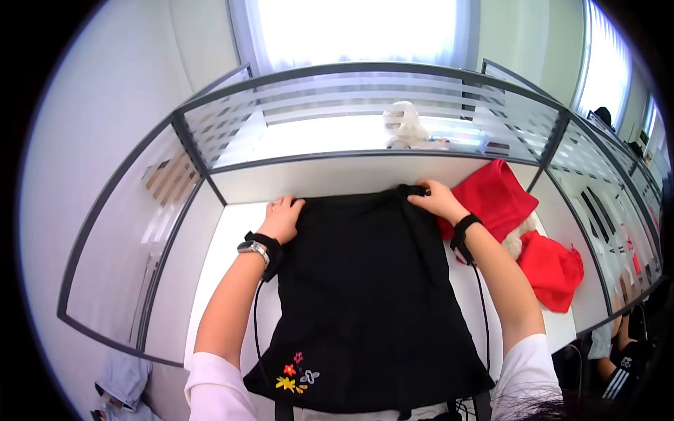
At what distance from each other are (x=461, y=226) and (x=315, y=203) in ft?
1.118

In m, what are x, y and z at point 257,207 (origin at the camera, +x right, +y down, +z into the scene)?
(-0.278, -0.055, 0.613)

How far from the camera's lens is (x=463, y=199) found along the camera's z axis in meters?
0.510

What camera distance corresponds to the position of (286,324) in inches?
14.57

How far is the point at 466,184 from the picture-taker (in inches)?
19.74

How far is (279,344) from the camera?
350mm

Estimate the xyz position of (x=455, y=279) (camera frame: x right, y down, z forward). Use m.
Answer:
(0.221, 0.112, 0.400)

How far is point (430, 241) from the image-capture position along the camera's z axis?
1.456ft

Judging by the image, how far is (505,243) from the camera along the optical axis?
38.1 centimetres

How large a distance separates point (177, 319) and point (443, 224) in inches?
26.81

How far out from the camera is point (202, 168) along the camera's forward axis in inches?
18.71

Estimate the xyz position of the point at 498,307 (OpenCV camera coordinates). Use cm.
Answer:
(24.6, 13.4, 27.5)

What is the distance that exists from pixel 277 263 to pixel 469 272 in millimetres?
383

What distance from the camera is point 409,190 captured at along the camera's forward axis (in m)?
0.505

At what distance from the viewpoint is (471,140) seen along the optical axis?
601mm

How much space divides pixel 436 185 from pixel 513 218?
201mm

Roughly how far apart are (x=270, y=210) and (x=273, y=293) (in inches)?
7.28
